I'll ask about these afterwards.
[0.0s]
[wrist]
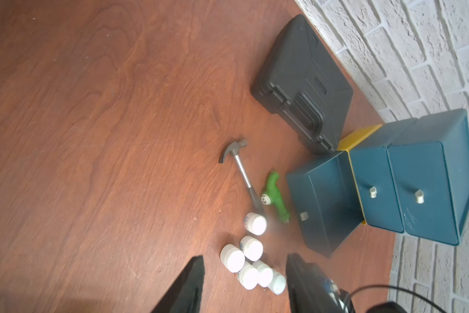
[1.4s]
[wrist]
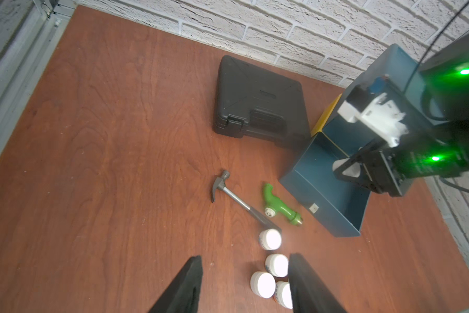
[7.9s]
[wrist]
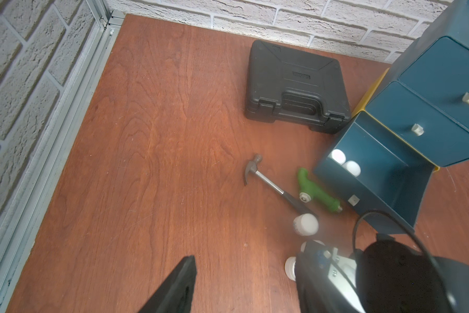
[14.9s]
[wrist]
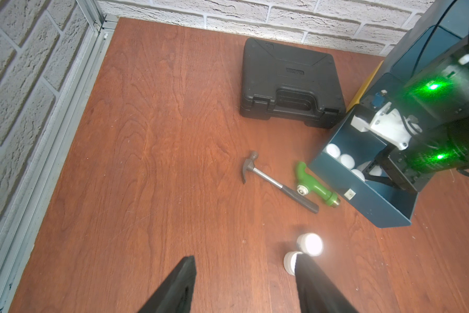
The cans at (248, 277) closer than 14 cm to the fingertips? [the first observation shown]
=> No
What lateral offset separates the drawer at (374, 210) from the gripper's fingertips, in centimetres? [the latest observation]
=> 24.2 right
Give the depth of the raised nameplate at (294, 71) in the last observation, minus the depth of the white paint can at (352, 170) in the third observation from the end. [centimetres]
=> 8.1
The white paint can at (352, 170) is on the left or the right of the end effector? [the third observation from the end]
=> right
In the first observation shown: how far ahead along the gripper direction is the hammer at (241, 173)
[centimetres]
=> 23.2
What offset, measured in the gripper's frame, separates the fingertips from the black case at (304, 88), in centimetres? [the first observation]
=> 11.5 right, 4.9 up, 31.3 forward
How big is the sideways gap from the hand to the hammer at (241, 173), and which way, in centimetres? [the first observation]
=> 1.1 left
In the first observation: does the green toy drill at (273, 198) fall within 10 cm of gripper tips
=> No
